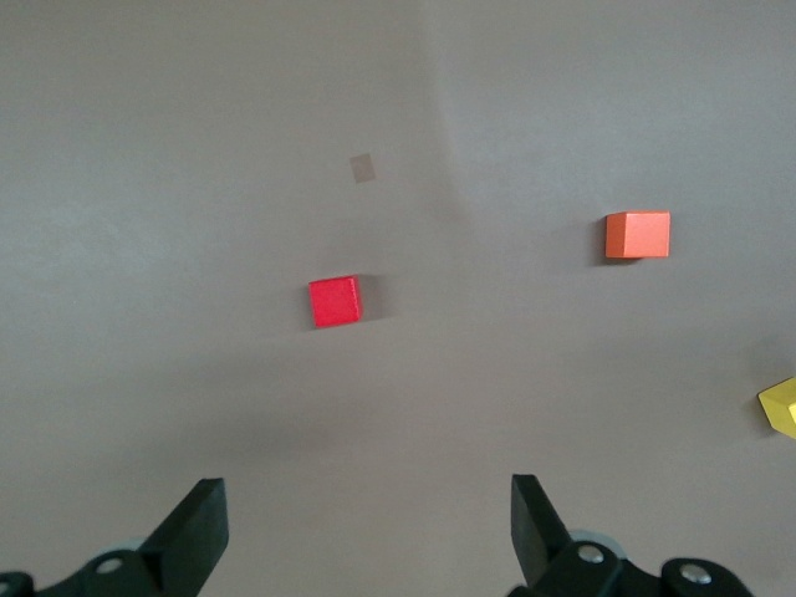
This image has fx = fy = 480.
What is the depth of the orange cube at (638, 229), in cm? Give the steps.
Actual span ≈ 4.9 cm
Opposite edges: (638, 212), (638, 258)
Span in pixels = 258 - 212 = 46 px
Distance from the camera = focal length · actual span / span in pixels = 480 · 4.9 / 46 = 51.1 cm
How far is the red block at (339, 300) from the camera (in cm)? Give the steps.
Actual span ≈ 5.4 cm
Opposite edges: (311, 305), (360, 297)
Span in pixels = √((360 - 311)² + (305 - 297)²) = 50 px
Distance from the camera = focal length · actual span / span in pixels = 480 · 5.4 / 50 = 51.8 cm
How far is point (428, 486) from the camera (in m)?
0.589
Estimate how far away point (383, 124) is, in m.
0.540
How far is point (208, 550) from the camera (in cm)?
13.6
